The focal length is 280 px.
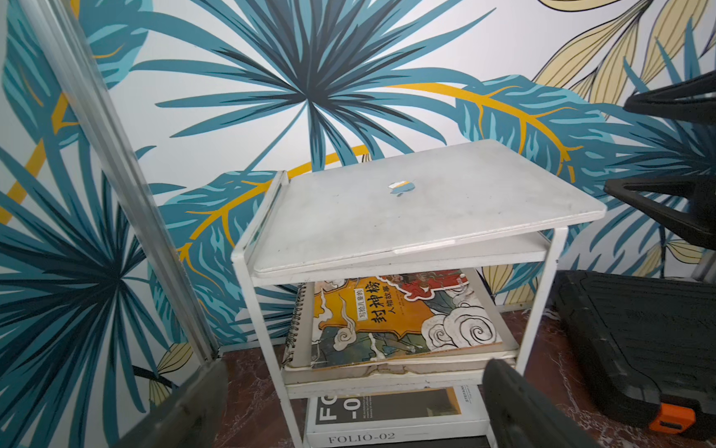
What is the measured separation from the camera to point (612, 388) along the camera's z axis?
435mm

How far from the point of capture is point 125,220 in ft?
1.437

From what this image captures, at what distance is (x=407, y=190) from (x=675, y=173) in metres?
0.656

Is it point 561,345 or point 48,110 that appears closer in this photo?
point 48,110

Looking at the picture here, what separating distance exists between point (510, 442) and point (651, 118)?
0.704 metres

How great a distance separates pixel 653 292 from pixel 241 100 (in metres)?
0.825

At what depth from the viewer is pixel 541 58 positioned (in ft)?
1.461

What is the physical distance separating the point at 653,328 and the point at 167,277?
86.0 cm

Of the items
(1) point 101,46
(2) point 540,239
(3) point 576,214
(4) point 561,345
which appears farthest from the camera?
(4) point 561,345

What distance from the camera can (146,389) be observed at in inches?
17.81

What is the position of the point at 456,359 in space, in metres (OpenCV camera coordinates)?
(0.114, 0.146, 0.328)

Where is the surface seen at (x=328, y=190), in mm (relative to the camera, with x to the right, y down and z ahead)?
(-38, -40, 350)

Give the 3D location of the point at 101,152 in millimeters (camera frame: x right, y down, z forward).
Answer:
(-370, -97, 391)

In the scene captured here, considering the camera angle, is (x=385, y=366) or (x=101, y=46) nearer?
(x=385, y=366)

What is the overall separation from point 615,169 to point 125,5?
85.6 cm

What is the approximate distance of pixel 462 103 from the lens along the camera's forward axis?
462mm

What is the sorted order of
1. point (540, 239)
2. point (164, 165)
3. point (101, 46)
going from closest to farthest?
point (540, 239) < point (101, 46) < point (164, 165)

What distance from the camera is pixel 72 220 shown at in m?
0.351

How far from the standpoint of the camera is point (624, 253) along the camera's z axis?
661 millimetres

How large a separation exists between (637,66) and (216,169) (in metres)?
0.729

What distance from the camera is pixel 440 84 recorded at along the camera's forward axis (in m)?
0.444

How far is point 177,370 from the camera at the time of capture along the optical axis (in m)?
0.539

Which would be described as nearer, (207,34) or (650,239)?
(207,34)
